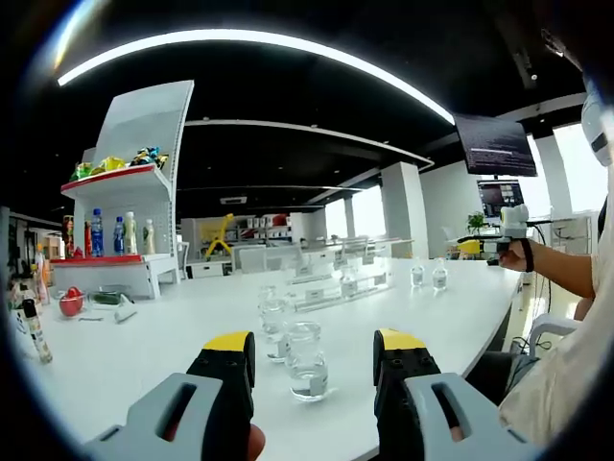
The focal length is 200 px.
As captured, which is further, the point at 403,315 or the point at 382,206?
the point at 382,206

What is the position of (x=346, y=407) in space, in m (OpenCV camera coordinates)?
(0.036, 0.183, 0.154)

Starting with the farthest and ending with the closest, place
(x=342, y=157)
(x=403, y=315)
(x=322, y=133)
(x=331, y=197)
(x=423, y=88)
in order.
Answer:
(x=331, y=197) > (x=342, y=157) > (x=322, y=133) > (x=423, y=88) > (x=403, y=315)

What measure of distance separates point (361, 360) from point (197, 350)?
27.9 cm

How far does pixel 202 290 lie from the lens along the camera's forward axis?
0.76 m

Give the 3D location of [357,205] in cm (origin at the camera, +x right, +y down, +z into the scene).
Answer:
(131.0, -85.8, 588.1)

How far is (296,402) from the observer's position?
0.552ft

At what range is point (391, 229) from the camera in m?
4.73

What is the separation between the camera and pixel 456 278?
56.6cm

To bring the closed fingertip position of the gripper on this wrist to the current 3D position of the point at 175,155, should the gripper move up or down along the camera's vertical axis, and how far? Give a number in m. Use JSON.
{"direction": "up", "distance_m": 0.500}

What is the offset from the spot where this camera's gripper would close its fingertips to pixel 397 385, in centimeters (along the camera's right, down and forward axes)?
(3.5, 0.7, -6.8)

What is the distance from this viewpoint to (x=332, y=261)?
1.953ft

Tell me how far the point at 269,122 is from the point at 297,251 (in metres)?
2.26

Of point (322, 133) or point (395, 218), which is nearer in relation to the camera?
point (322, 133)

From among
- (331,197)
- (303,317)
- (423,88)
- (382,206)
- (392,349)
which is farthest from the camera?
(331,197)

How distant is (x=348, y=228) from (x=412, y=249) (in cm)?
218.4

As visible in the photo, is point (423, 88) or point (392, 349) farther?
point (423, 88)

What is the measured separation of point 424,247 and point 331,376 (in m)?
4.93

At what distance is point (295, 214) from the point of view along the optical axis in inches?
239.93

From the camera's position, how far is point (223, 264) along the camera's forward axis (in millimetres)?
2365

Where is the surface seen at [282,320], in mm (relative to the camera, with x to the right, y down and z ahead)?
(-45, 127, 279)

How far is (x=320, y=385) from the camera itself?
6.84 inches

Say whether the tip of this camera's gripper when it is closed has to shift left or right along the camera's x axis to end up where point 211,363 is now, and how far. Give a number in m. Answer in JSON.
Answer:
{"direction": "left", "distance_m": 0.043}

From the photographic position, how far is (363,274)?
0.60 metres

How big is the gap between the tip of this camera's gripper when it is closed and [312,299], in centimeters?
39.5

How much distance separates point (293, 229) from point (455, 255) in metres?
4.55

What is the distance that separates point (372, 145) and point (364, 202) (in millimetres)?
2182
